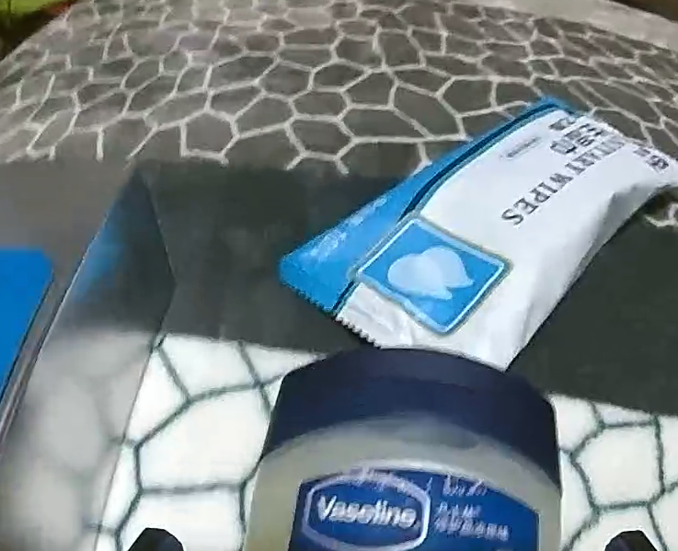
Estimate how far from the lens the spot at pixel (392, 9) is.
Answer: 35.7 centimetres or so.
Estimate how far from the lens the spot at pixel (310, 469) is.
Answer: 11.0 centimetres or so.
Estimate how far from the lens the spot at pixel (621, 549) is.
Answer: 9.0 centimetres or so.
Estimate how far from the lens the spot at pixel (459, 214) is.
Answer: 18.9 centimetres or so.
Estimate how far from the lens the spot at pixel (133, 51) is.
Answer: 32.8 centimetres or so.
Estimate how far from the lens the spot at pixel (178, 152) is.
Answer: 24.8 centimetres or so.
